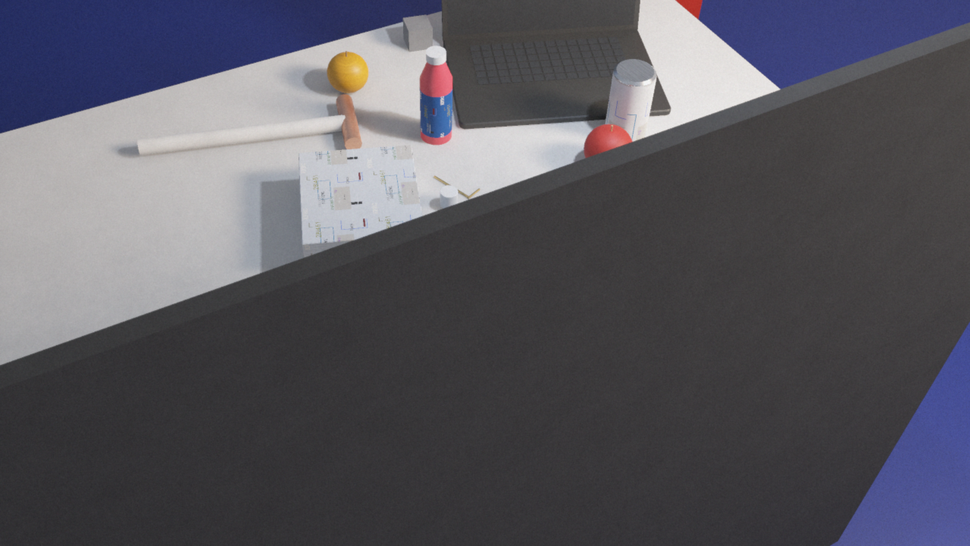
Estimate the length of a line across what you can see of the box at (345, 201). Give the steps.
Actual span ~ 16.5 cm
Edges: (300, 205), (418, 196)
Span in the image = sqrt((418 - 300)**2 + (205 - 196)**2) = 118 px
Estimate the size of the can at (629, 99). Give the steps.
Actual span ~ 10.7 cm
Edges: (624, 129), (637, 59)
Span in the image = sqrt((637 - 624)**2 + (129 - 59)**2) = 71 px
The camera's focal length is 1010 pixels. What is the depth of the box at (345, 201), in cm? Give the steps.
Distance from the camera = focal length * actual span / span in the image = 1010 * 16.5 / 118 = 141.2 cm
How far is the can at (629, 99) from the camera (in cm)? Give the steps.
Distance from the camera = focal length * actual span / span in the image = 1010 * 10.7 / 71 = 152.2 cm
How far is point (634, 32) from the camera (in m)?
1.803
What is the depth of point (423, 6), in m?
3.306
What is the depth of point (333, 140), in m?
1.596
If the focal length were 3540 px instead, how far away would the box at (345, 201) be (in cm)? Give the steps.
Distance from the camera = focal length * actual span / span in the image = 3540 * 16.5 / 118 = 495.0 cm
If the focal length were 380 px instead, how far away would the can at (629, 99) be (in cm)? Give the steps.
Distance from the camera = focal length * actual span / span in the image = 380 * 10.7 / 71 = 57.3 cm
